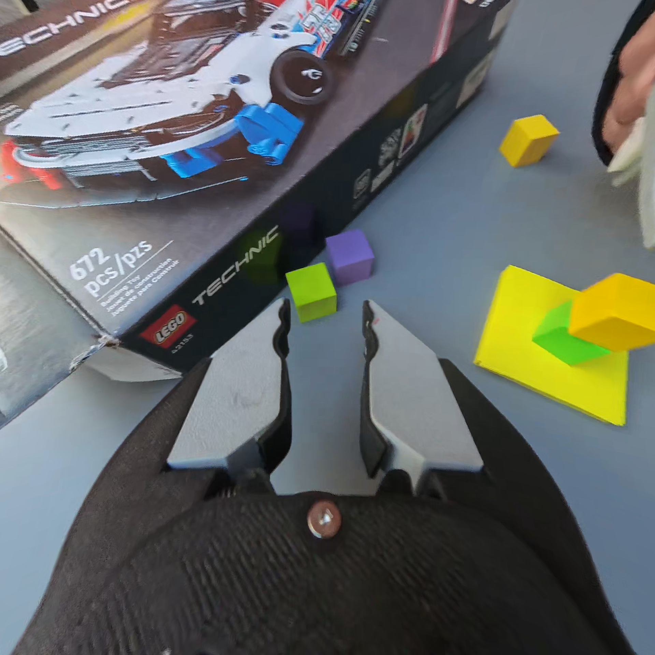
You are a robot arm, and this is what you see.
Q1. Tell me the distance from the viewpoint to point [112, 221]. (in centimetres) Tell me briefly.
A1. In this image, the depth of point [112, 221] is roughly 13.1 centimetres.

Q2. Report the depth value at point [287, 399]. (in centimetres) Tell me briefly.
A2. In camera coordinates, point [287, 399] has a depth of 7.9 centimetres.

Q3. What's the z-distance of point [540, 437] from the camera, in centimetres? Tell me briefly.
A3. The estimated depth of point [540, 437] from the camera is 15.7 centimetres.

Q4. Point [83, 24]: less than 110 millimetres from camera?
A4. no

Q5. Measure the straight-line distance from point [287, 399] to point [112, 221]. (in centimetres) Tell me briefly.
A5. Between point [287, 399] and point [112, 221], the distance is 12.6 centimetres.

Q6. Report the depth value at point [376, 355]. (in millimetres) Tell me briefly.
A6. Point [376, 355] sits 95 millimetres from the camera.

